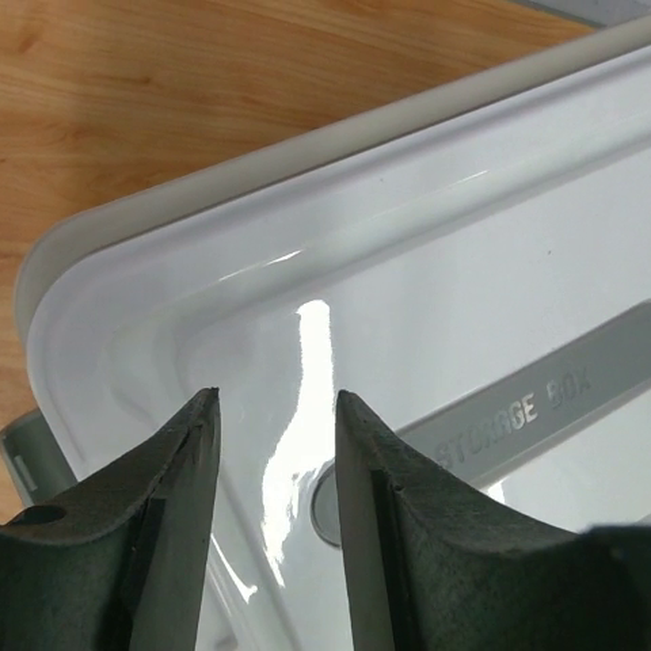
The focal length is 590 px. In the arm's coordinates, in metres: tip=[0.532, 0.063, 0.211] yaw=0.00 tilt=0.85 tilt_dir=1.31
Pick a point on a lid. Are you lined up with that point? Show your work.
Lid: pixel (505, 265)
Spot straight below the gripper: (243, 377)
Error right in the picture: about 0.094 m
Error up in the picture: about 0.037 m
Picture right, in the arm's axes = (cos(yaw), sin(yaw)) = (cos(0.00), sin(0.00)) = (1.000, 0.000)
Picture up, in the arm's axes = (-sin(yaw), cos(yaw)) = (0.000, 1.000)
Move = error right * picture right + error up * picture up = 0.094 * (1.000, 0.000) + 0.037 * (0.000, 1.000) = (0.094, 0.037) m
Target = tip + move = (0.532, 0.063) + (0.094, 0.037) = (0.626, 0.100) m
Distance to move = sqrt(0.094^2 + 0.037^2) = 0.101 m
Lined up (within 0.02 m)? 0.101 >= 0.02, so no
